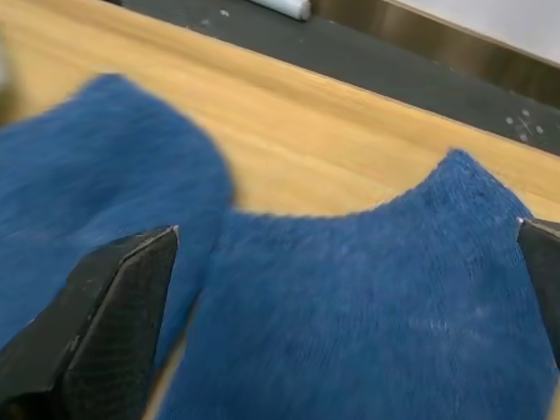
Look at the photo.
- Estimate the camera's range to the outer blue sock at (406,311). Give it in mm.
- 128 mm
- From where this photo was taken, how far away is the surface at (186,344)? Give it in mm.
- 124 mm
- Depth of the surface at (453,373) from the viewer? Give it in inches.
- 4.7 in
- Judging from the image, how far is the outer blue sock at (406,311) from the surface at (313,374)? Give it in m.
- 0.030 m
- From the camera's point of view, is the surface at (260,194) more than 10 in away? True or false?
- false
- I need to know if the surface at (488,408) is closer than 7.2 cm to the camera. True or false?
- false
